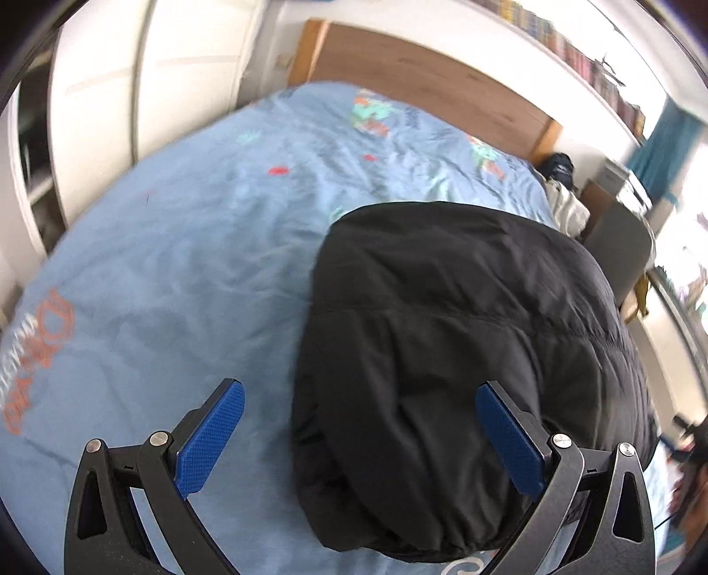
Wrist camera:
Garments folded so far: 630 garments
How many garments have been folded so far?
630 garments

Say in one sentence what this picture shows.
A black padded garment lies on a bed with a blue printed cover, seen between the two fingers of a gripper.

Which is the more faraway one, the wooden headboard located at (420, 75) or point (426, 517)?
The wooden headboard located at (420, 75).

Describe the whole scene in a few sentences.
The view is of a bedroom, with a bed under a blue patterned cover and a dark puffy item spread on top of it. Behind the bed are a wooden headboard and a long shelf of books, with white cupboard doors to the left. Two black gripper fingers with blue pads reach in from the bottom of the view.

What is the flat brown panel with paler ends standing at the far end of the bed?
It is a wooden headboard.

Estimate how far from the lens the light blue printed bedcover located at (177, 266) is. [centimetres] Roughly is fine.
25 cm.

